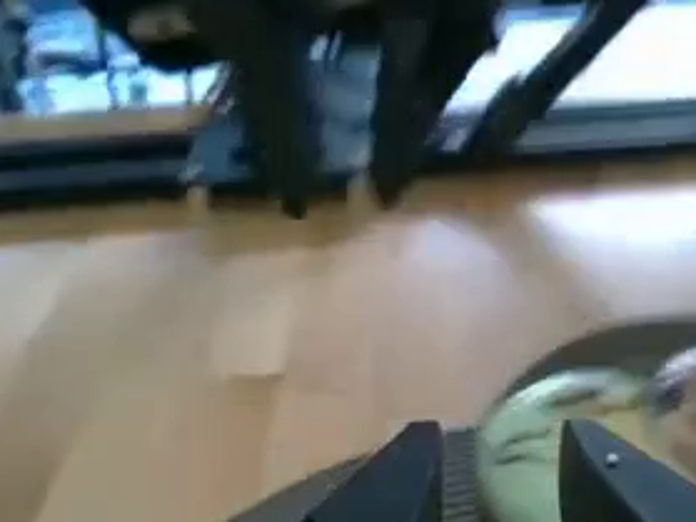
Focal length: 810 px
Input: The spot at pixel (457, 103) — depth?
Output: 592 millimeters
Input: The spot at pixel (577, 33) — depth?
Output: 513 millimeters
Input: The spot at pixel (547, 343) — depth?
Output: 399 millimeters
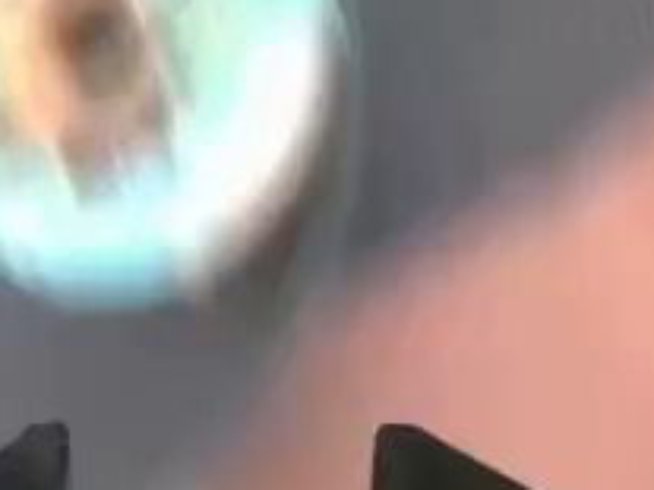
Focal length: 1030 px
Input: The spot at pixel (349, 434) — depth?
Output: 180 millimeters
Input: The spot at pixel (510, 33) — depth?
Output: 179 millimeters
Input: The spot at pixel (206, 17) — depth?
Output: 145 millimeters
